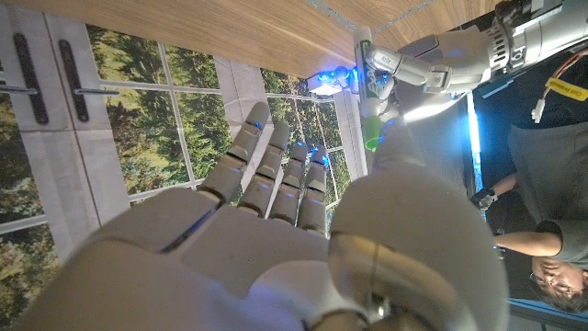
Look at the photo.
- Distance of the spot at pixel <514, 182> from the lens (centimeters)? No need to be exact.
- 130 centimeters
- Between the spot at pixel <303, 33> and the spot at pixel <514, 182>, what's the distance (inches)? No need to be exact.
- 64 inches
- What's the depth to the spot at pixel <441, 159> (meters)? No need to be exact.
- 1.63 meters
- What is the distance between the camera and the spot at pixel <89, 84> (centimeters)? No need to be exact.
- 36 centimeters
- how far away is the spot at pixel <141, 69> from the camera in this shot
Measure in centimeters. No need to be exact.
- 42 centimeters
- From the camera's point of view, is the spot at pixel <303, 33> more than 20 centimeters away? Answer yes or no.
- yes
